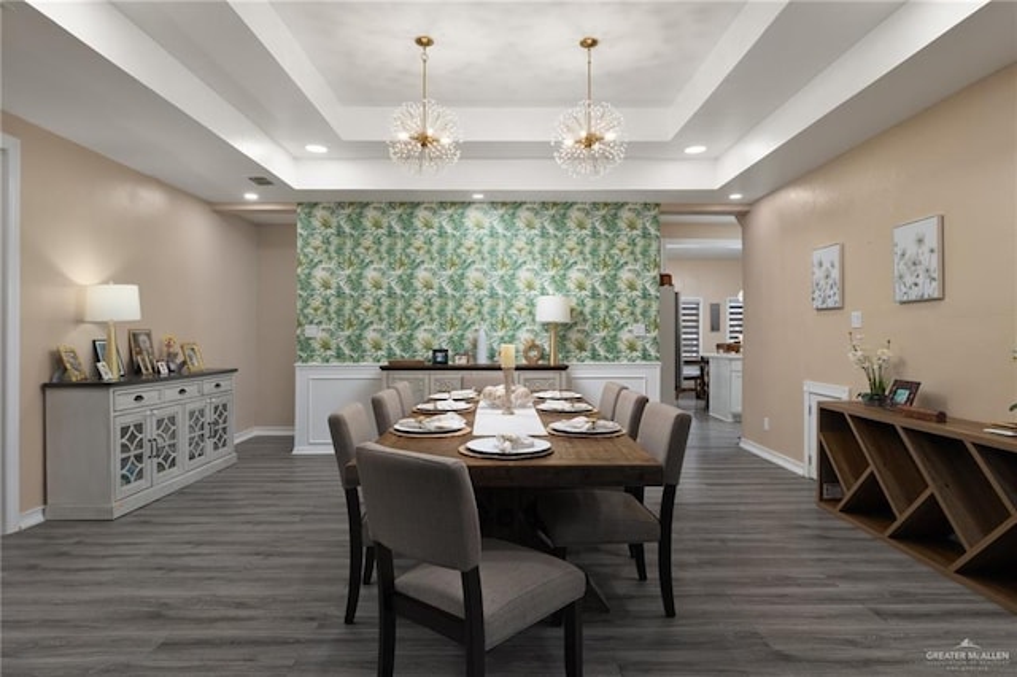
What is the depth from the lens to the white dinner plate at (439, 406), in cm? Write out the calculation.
Edges: (413, 407), (473, 405)
Physical size across the line of sight ≈ 33.3 cm
Size in the image = √((473 − 413)² + (407 − 405)²) = 60 px
Focal length ≈ 580 px
Distance from the camera = focal length × physical size ÷ size in the image = 580 × 33.3 ÷ 60 = 321.9 cm
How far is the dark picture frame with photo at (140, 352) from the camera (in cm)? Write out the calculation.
Edges: (141, 328), (143, 376)
Physical size across the line of sight ≈ 37.0 cm
Size in the image = √((143 − 141)² + (376 − 328)²) = 48 px
Distance from the camera = focal length × physical size ÷ size in the image = 580 × 37.0 ÷ 48 = 447.1 cm
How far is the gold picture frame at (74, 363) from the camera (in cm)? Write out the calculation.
Edges: (67, 345), (77, 382)
Physical size across the line of sight ≈ 24.5 cm
Size in the image = √((77 − 67)² + (382 − 345)²) = 38 px
Distance from the camera = focal length × physical size ÷ size in the image = 580 × 24.5 ÷ 38 = 373.9 cm
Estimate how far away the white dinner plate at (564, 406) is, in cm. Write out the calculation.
Edges: (535, 405), (593, 408)
Physical size across the line of sight ≈ 31.4 cm
Size in the image = √((593 − 535)² + (408 − 405)²) = 58 px
Distance from the camera = focal length × physical size ÷ size in the image = 580 × 31.4 ÷ 58 = 314.0 cm
